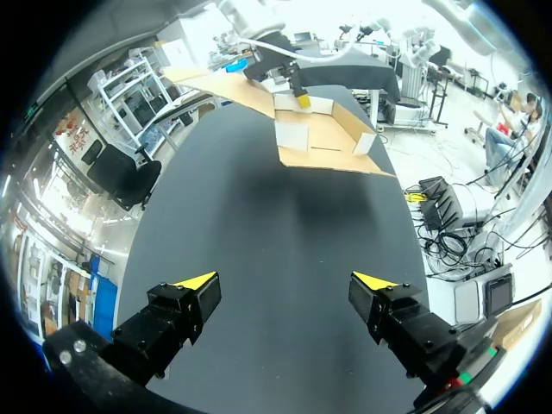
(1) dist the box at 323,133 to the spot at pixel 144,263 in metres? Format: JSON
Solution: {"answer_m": 0.516}
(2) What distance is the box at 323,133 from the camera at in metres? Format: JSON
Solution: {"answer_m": 0.296}
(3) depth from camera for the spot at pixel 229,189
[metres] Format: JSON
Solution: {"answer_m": 0.407}
